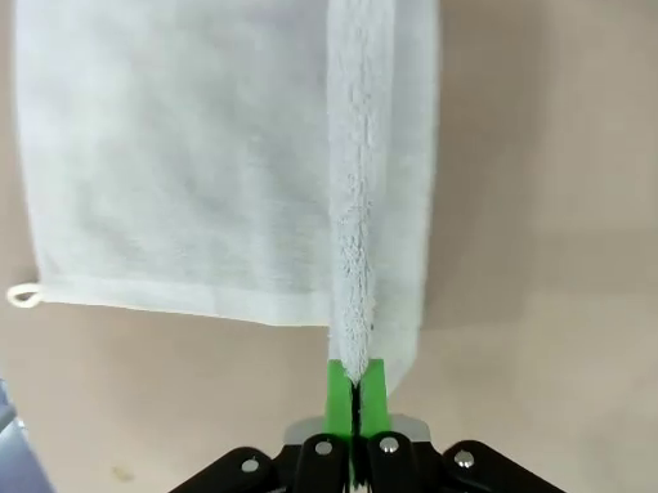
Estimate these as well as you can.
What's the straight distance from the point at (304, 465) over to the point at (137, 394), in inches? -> 9.1
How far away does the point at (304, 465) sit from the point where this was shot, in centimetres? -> 9.6
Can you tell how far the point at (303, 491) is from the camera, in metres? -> 0.087
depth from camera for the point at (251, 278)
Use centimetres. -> 24.4
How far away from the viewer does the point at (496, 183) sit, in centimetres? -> 21.1
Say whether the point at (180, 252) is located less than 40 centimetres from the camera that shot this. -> Yes.
